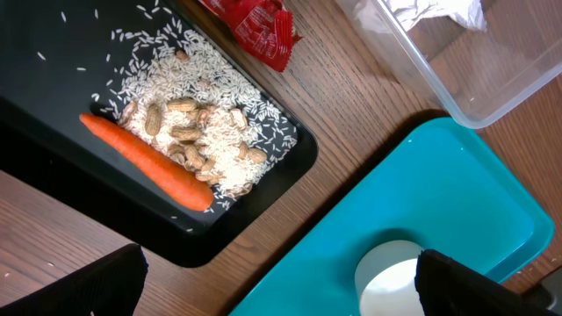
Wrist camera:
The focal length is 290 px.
To reach the black tray near (67,165), which way would the white cup near (385,272) need to slide across the image, right or left? Answer: Left.
Given that the black tray near (67,165) won't move, must the red snack wrapper near (258,18) go left or right to reach it? Answer: Left.
Destination is the white cup near (385,272). Moving the red snack wrapper near (258,18) there: closer to the camera or farther from the camera? Answer: Farther.
Would a 7 cm advance along the gripper axis leave the fingertips short of the level of the black tray near (67,165)? Answer: Yes.
